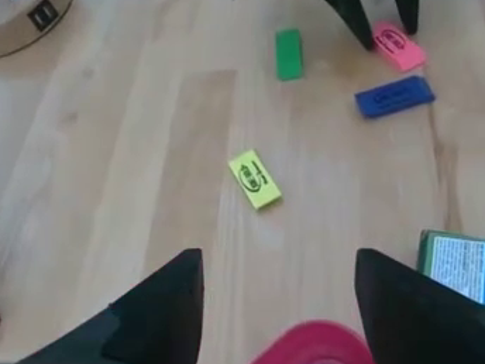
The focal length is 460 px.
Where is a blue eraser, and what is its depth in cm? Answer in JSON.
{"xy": [408, 93], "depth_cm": 30.8}
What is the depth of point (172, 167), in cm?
33.8
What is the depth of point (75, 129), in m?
0.39
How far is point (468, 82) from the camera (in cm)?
30.6
